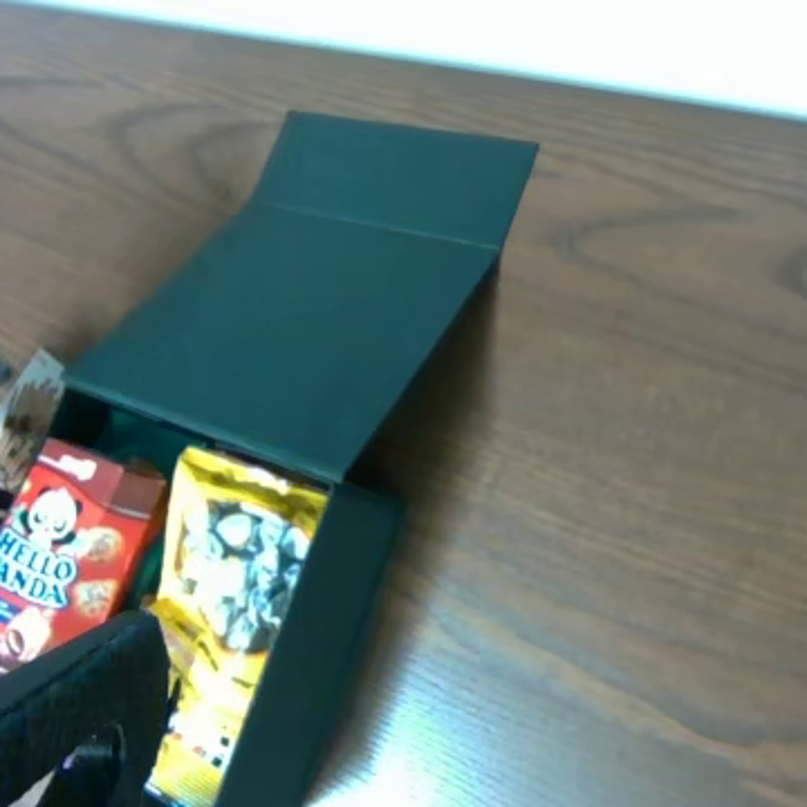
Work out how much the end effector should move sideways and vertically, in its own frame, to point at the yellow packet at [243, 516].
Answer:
left 14.2 centimetres / down 14.4 centimetres
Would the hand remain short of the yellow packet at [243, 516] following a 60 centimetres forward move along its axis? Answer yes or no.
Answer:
no
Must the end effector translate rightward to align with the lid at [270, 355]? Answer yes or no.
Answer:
no
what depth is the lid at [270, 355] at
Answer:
41.3 centimetres
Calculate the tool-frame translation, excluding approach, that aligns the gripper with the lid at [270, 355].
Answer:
left 13.8 centimetres / down 7.7 centimetres
